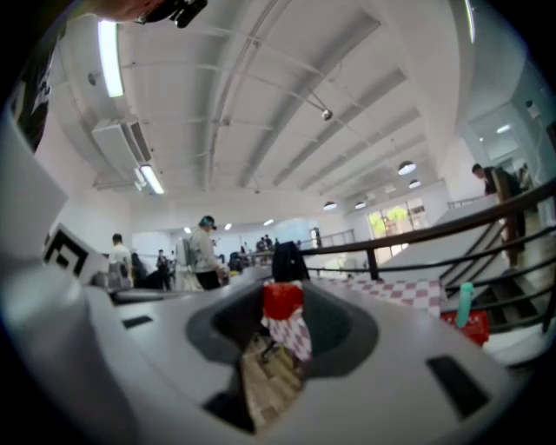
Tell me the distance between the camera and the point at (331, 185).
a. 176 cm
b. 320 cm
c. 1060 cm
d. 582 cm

d

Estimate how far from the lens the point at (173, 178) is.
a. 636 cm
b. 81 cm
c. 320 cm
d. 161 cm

c

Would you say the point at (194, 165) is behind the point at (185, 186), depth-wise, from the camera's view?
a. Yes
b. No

b

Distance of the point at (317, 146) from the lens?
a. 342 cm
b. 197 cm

a

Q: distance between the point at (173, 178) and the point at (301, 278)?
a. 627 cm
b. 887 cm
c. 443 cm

c

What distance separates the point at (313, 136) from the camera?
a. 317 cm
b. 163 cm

a

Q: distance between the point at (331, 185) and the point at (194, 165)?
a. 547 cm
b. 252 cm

a

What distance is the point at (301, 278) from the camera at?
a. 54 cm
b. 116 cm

b

